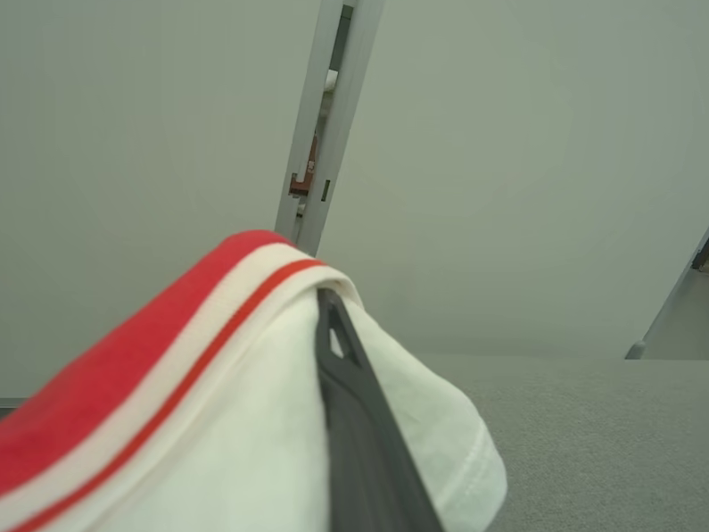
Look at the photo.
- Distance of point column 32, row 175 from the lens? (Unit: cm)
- 51.2 cm
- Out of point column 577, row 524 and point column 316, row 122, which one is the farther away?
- Point column 316, row 122
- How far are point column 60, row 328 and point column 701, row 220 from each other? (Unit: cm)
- 135.2 cm
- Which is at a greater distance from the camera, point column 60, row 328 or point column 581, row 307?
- Point column 581, row 307
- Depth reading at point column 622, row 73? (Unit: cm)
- 82.9 cm
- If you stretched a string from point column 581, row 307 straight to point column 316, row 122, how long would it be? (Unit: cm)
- 76.3 cm
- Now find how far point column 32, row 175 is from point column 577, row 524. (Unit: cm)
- 68.8 cm
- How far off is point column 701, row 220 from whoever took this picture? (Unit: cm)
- 109.9 cm
